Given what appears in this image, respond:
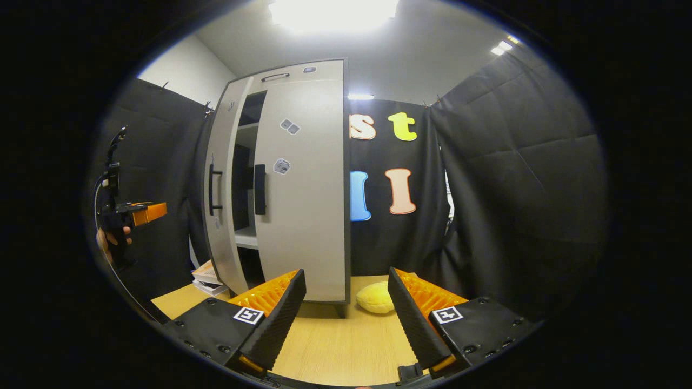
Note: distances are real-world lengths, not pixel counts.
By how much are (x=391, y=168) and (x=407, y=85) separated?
0.64 metres

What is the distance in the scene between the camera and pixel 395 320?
29.0cm

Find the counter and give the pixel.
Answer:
[335, 346]

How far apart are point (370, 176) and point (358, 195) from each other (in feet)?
0.31

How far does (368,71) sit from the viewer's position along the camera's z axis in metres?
0.73

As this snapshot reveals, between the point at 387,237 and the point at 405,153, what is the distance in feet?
1.16

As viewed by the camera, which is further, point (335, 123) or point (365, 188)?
point (365, 188)

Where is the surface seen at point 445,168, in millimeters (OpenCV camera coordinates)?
(383, -134, 582)

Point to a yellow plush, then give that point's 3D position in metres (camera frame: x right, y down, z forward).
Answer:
(375,298), at (0.069, 0.268, 0.340)

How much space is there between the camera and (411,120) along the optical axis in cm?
61.5

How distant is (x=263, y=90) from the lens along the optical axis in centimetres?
29.7

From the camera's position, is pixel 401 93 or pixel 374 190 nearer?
pixel 374 190

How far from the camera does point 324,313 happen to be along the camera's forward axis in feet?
1.10

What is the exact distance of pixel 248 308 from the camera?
6.4 centimetres

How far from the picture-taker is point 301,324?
281 mm

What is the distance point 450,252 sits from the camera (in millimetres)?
512

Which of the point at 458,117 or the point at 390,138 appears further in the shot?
the point at 390,138

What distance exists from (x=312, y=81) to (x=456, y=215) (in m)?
0.64

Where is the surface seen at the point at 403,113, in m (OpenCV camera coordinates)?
(0.239, -0.408, 0.620)
